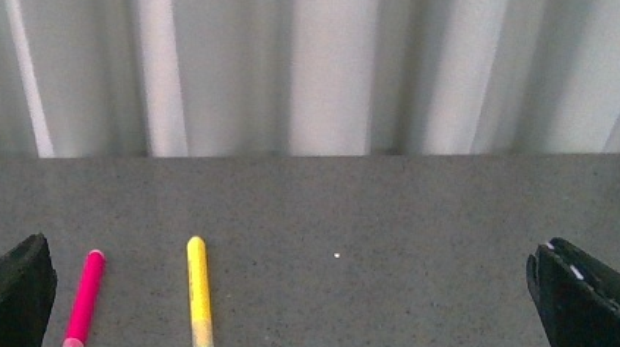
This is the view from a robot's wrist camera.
the pink pen at (81, 316) distance from fingertips (millimeters) ... 391
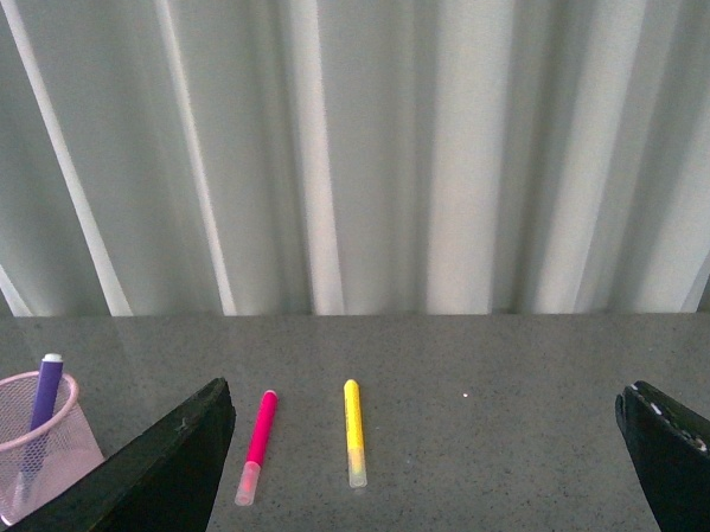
the cup at (37, 444) distance from fingertips (millimeters) ... 365
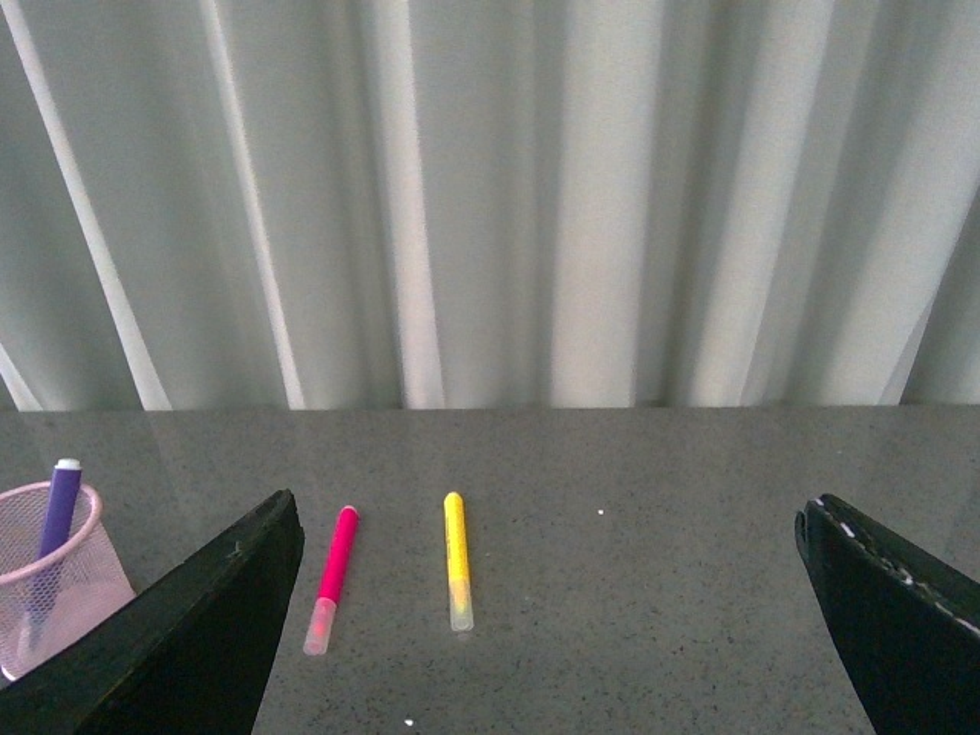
the yellow marker distance from fingertips (millimeters) ... 368
